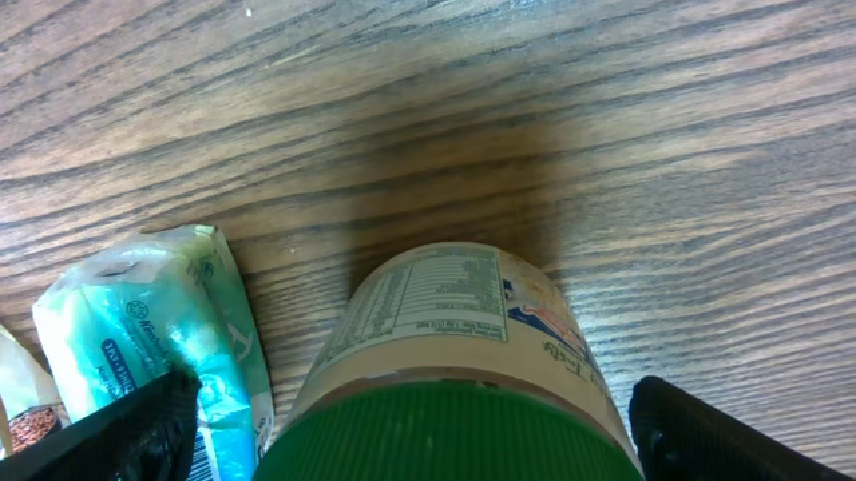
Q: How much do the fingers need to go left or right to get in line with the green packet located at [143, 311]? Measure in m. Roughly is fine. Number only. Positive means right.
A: -0.06
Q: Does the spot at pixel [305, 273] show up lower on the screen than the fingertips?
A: No
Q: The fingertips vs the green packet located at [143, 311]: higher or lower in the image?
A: Lower
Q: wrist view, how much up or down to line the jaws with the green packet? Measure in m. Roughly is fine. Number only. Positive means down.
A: -0.02
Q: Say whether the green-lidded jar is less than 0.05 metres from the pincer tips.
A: Yes
